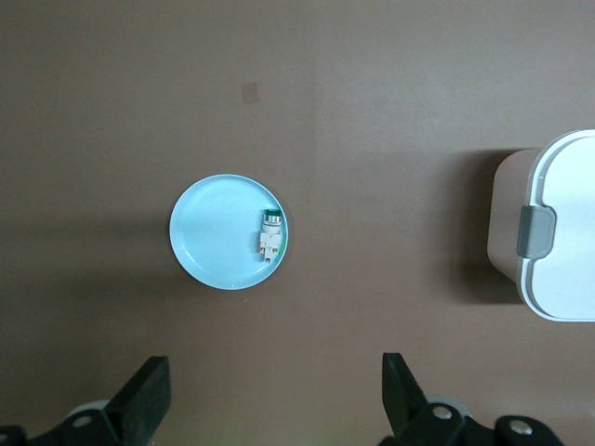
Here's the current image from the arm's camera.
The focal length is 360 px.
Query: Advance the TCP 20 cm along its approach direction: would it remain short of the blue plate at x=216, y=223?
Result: Yep.
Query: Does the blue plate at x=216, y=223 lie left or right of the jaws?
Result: Left.
